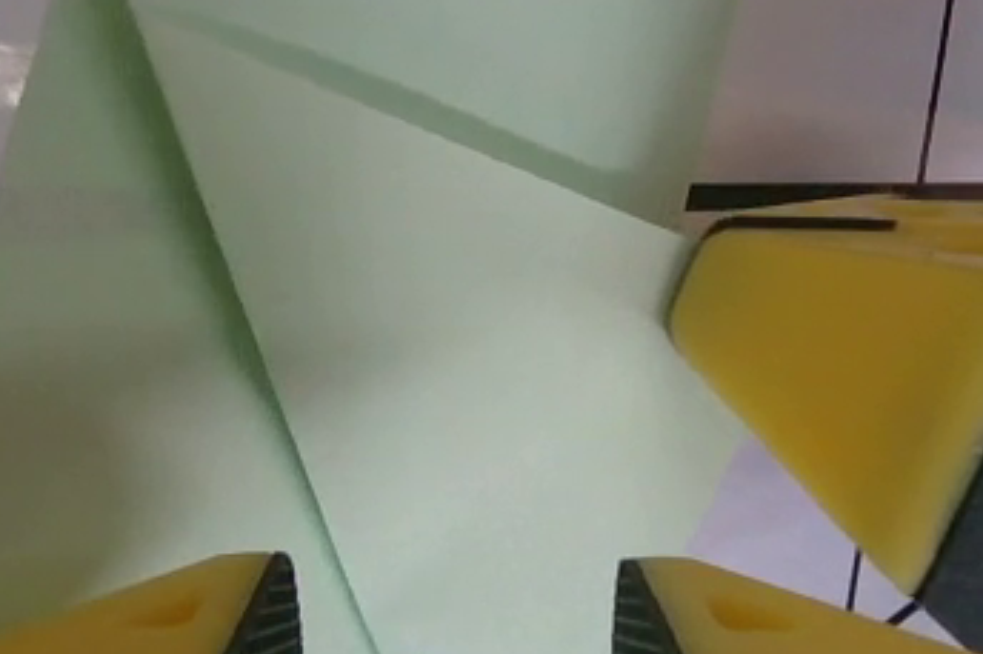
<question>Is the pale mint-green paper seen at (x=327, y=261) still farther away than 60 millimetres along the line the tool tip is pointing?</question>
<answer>No.</answer>
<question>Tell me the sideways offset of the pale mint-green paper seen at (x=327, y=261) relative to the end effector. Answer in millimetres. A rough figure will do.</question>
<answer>13 left</answer>
